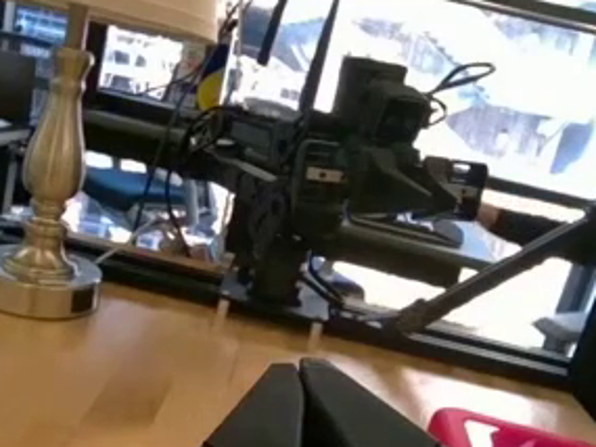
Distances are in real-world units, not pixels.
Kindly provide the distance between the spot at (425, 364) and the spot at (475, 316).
around 11.7 centimetres

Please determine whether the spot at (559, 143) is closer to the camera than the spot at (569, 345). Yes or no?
no

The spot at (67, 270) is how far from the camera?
around 66.6 centimetres

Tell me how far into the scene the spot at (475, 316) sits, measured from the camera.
around 84.6 centimetres

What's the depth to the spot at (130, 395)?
around 52.4 centimetres

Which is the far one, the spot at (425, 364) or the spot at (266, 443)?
the spot at (425, 364)

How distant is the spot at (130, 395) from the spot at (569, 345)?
around 54.6 centimetres

